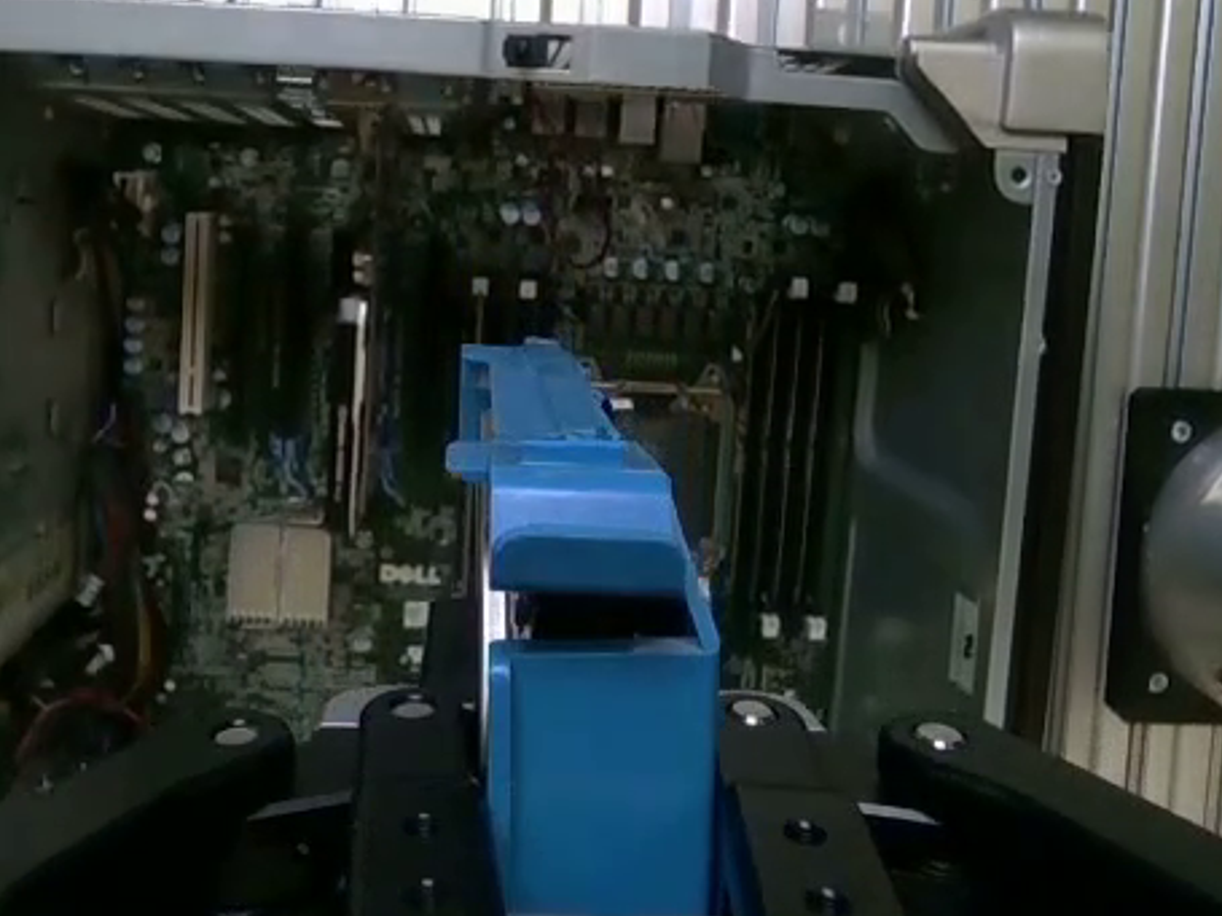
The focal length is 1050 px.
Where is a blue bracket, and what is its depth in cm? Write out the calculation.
Pixel: (602, 710)
Opposite edges: (493, 642), (710, 618)
Size in pixels = √((710 - 493)² + (642 - 618)²) = 218 px
Real size ≈ 2.2 cm
Distance from the camera = focal length · real size / size in pixels = 1050 · 2.2 / 218 = 10.6 cm
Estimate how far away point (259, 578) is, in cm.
46.2
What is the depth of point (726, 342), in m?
0.460
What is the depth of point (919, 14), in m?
0.471
